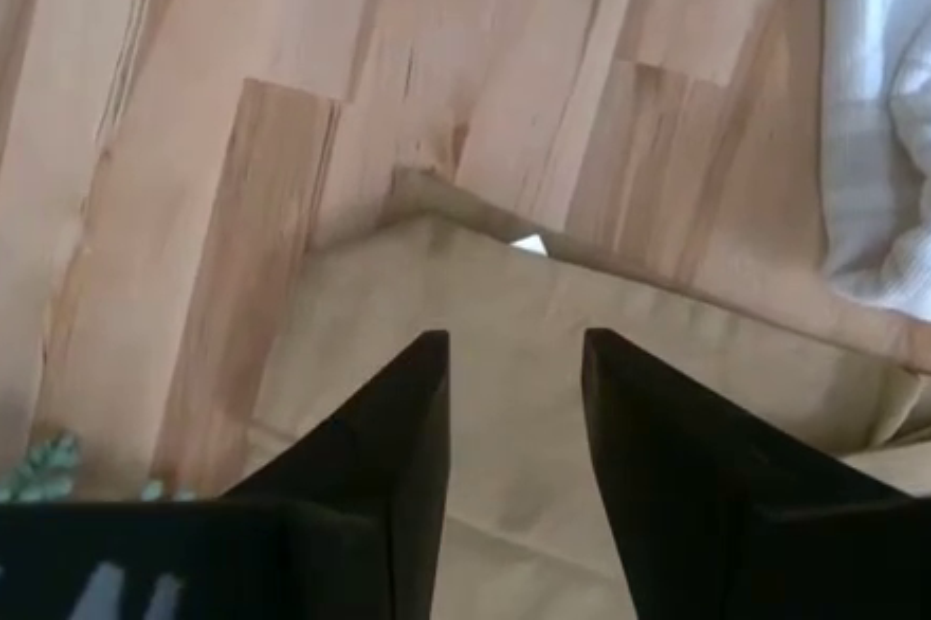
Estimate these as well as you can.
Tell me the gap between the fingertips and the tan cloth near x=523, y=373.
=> roughly 5.8in
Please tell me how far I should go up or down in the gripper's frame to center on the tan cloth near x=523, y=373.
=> down 3.1in
